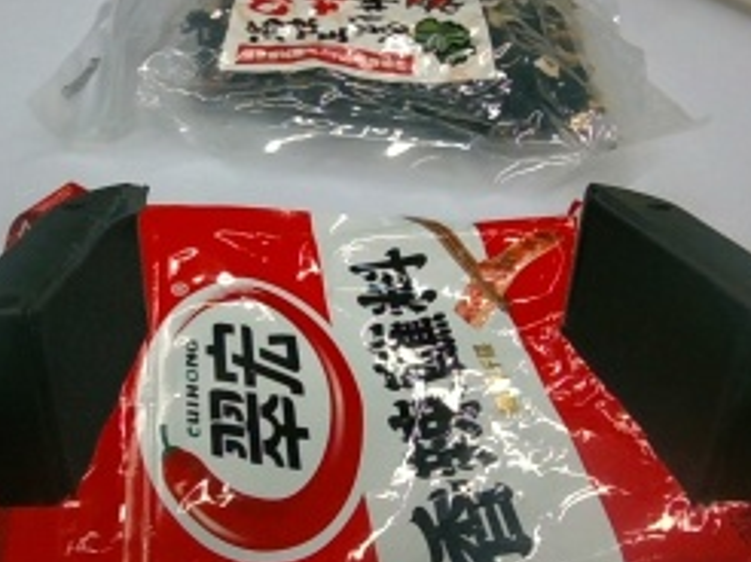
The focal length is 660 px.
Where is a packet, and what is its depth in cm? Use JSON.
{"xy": [288, 53], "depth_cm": 29.0}
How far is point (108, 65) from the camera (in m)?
0.304
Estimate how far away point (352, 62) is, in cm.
28.8
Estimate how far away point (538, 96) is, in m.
0.278
